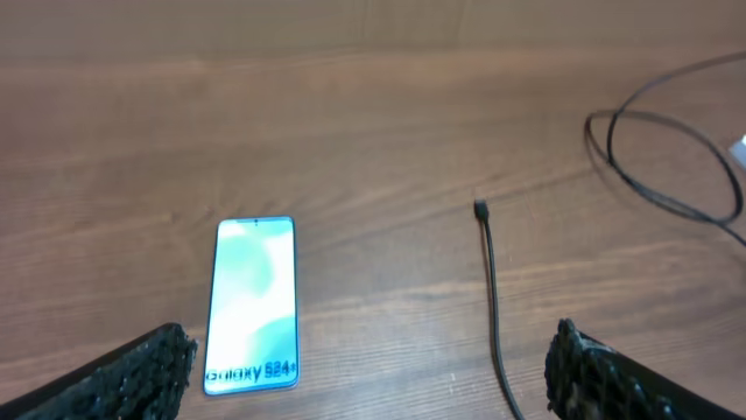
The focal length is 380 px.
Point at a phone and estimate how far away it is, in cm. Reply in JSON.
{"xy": [252, 357], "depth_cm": 30.7}
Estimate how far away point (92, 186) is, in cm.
38.9
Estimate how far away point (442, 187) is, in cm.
43.9
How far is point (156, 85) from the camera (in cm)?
47.9
